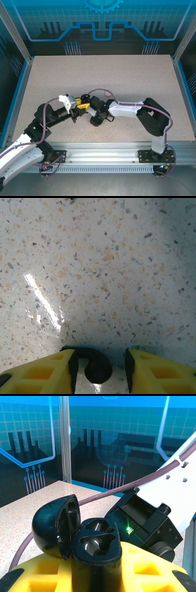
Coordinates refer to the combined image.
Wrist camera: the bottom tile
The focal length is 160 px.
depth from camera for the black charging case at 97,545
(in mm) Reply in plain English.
The camera sees the black charging case at 97,545 at a depth of 78 mm.
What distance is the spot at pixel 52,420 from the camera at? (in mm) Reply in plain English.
Relative to the camera, the spot at pixel 52,420 sits at a depth of 804 mm.
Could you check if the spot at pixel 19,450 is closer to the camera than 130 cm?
Yep.
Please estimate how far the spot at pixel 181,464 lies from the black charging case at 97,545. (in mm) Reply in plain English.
Between the spot at pixel 181,464 and the black charging case at 97,545, the distance is 149 mm.
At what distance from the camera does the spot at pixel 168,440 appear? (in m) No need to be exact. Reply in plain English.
The spot at pixel 168,440 has a depth from the camera of 0.66 m.
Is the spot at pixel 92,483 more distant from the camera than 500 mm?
Yep.
